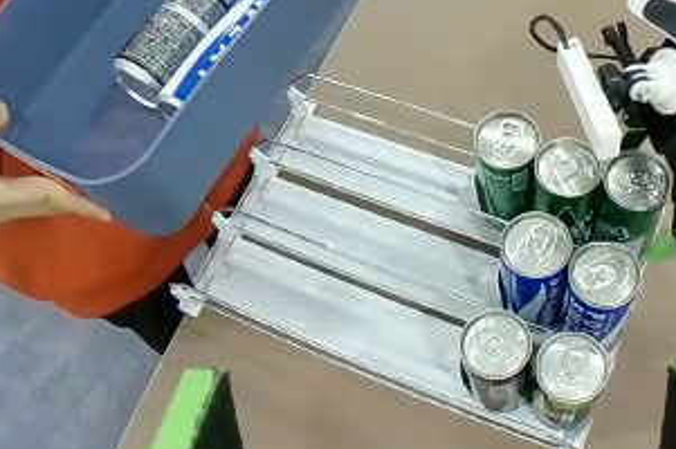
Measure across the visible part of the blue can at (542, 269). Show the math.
Physical span ≈ 4.8 cm
Opposite edges: (501, 264), (567, 273)
Span in pixels = √((567 − 501)² + (273 − 264)²) = 67 px
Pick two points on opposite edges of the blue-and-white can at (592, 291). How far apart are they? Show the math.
Physical span ≈ 4.8 cm
Opposite edges: (569, 289), (636, 295)
Span in pixels = √((636 − 569)² + (295 − 289)²) = 67 px
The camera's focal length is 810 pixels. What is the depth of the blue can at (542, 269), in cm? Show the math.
Depth = focal length × physical span ÷ span in pixels = 810 × 4.8 ÷ 67 = 58.0 cm
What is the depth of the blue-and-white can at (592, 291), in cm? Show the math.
Depth = focal length × physical span ÷ span in pixels = 810 × 4.8 ÷ 67 = 58.0 cm
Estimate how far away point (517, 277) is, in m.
0.565
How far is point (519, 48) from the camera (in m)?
0.840
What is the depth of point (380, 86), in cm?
82.7
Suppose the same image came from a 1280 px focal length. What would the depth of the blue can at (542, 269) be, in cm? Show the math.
Depth = focal length × physical span ÷ span in pixels = 1280 × 4.8 ÷ 67 = 91.7 cm
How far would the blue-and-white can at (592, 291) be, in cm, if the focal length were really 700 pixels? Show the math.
Depth = focal length × physical span ÷ span in pixels = 700 × 4.8 ÷ 67 = 50.1 cm
